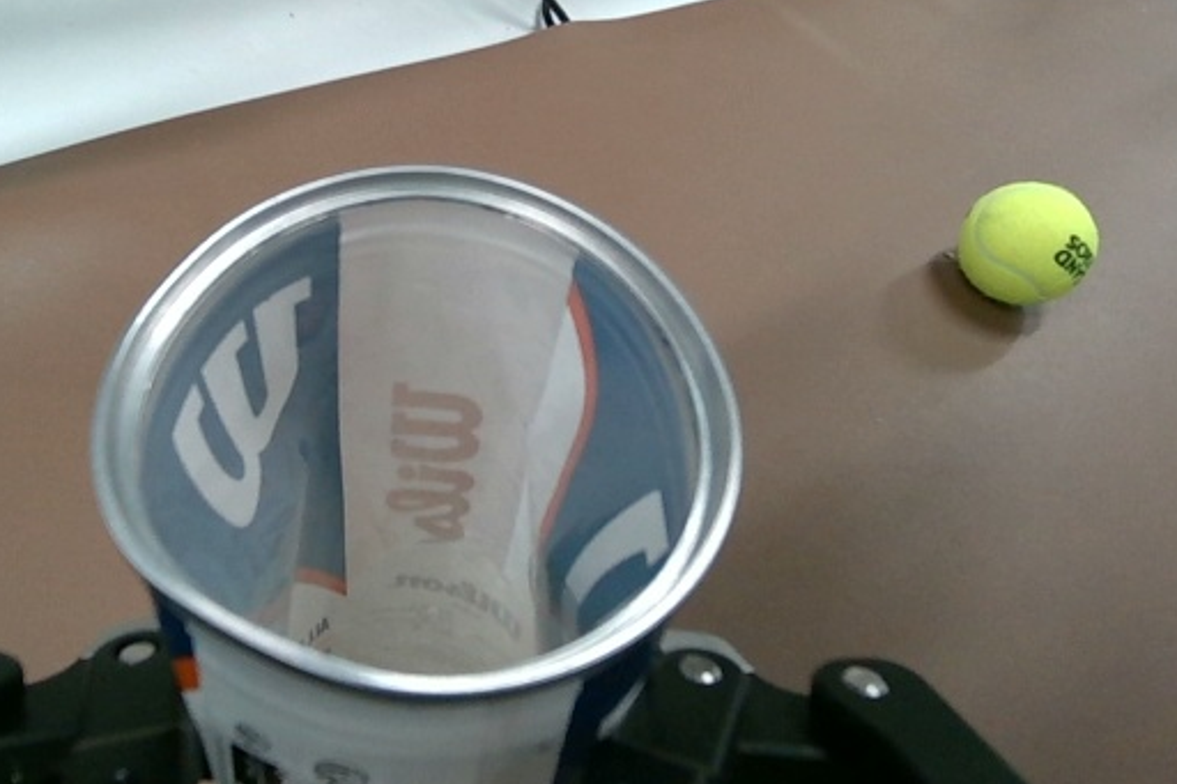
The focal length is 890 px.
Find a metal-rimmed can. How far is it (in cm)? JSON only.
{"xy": [414, 435], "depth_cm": 15.9}
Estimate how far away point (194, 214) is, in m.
0.425
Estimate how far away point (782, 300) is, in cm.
46.4
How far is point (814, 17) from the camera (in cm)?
69.8
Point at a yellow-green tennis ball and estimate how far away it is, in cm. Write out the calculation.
Position in the image: (1028, 235)
Edge pixels: (1027, 182), (1027, 304)
Apparent span = 304 − 182 = 122 px
True span ≈ 6.5 cm
Depth = focal length × true span ÷ apparent span = 890 × 6.5 ÷ 122 = 47.4 cm
